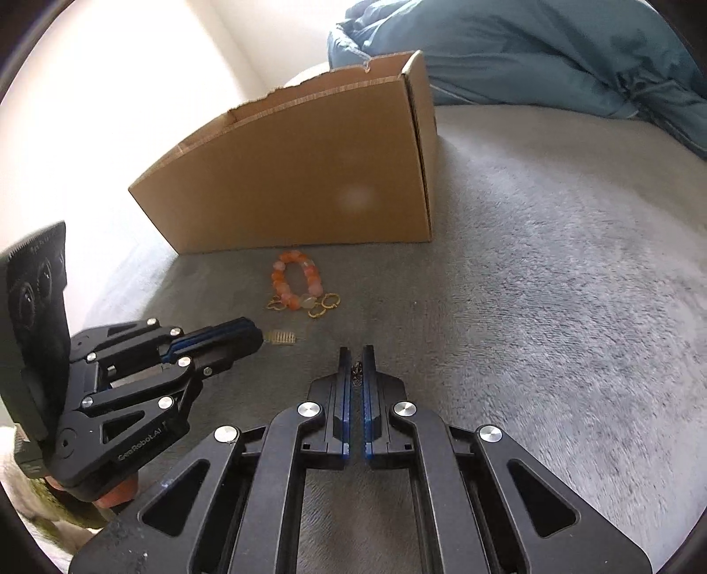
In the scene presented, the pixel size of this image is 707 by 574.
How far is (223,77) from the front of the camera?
1245 millimetres

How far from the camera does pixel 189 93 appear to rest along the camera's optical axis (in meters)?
1.056

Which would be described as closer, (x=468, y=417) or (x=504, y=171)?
(x=468, y=417)

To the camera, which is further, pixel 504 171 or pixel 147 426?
pixel 504 171

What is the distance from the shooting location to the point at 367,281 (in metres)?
0.174

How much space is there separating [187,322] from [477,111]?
458mm

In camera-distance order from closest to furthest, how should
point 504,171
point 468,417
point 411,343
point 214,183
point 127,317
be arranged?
point 468,417 < point 411,343 < point 214,183 < point 504,171 < point 127,317

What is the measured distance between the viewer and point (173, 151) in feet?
0.793

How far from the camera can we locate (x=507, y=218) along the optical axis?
6.64 inches

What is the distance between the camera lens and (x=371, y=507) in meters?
0.090

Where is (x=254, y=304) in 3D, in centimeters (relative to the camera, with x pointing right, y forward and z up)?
(-7.9, 19.2, -1.0)

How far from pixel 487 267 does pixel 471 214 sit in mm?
52

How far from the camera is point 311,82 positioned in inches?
10.68

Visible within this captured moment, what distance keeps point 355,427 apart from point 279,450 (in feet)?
0.202

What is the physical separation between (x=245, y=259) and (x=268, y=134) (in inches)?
4.96

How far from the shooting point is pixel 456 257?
0.534 ft

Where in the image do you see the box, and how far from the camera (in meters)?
(309, 176), 0.155 meters

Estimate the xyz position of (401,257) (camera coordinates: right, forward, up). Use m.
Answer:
(0.028, 0.177, 0.022)

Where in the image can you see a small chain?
(356,370)
